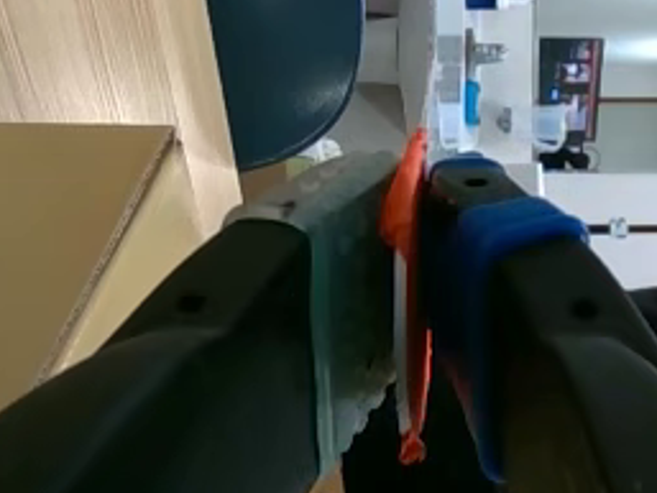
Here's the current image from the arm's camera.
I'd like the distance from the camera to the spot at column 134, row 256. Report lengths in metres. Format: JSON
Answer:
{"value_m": 0.213}
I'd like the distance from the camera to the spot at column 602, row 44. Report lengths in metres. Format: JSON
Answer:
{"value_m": 2.752}
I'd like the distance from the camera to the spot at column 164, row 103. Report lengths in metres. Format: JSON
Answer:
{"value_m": 0.511}
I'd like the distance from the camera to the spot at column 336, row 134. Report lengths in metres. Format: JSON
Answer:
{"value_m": 2.615}
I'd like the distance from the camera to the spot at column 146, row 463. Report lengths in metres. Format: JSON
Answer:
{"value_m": 0.076}
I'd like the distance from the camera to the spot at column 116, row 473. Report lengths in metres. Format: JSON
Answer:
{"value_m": 0.073}
